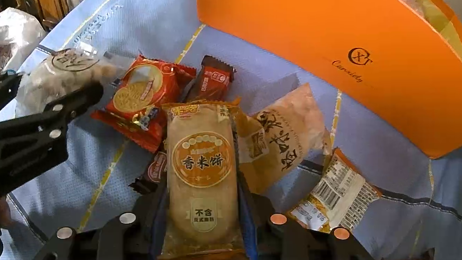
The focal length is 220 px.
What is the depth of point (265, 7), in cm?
15.4
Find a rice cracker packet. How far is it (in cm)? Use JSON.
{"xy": [341, 199], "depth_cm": 12.8}
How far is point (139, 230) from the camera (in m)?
0.072
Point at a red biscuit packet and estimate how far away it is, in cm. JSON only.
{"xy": [151, 83], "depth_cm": 15.7}
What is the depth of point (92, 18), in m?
0.236
